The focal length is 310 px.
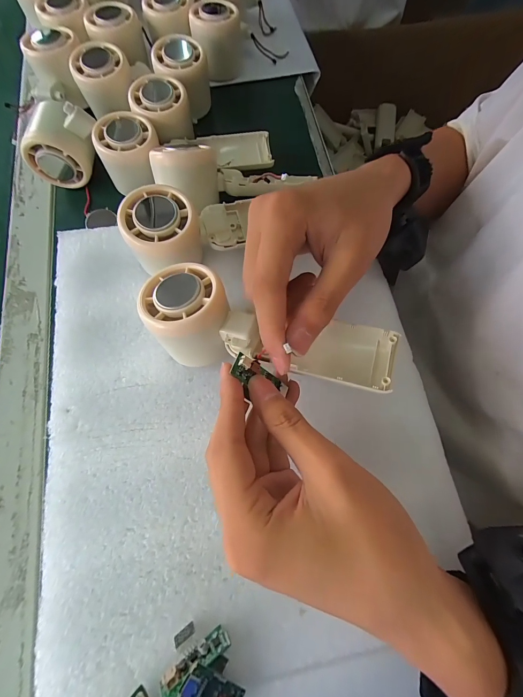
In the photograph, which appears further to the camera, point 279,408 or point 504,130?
point 504,130

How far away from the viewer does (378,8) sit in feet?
1.76

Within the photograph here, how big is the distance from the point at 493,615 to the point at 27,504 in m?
0.30

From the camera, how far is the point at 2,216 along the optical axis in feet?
1.02

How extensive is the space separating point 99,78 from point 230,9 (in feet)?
0.55

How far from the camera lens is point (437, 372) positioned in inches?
11.86

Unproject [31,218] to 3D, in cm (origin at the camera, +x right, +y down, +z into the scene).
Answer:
(-23.0, -13.1, 30.5)

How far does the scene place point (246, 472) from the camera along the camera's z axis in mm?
145

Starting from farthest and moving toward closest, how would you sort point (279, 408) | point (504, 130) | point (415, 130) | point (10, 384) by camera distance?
point (415, 130) > point (10, 384) > point (504, 130) > point (279, 408)

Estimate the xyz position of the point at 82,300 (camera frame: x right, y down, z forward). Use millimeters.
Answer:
(-146, -40, 251)

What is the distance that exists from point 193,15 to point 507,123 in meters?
0.34

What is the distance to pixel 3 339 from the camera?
269 mm

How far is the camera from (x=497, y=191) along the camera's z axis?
0.22m

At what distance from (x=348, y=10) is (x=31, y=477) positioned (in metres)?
0.84

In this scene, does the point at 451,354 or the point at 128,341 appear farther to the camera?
the point at 451,354

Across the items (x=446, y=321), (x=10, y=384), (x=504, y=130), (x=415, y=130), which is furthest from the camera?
(x=415, y=130)

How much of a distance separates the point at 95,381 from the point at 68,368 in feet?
0.08

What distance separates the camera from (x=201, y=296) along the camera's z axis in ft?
0.62

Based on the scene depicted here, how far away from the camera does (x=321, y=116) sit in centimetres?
64.3

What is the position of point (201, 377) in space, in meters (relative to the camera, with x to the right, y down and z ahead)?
(-0.045, 0.022, 0.232)

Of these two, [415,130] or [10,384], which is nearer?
[10,384]

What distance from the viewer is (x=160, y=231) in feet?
0.70

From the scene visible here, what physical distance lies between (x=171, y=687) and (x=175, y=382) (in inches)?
6.49
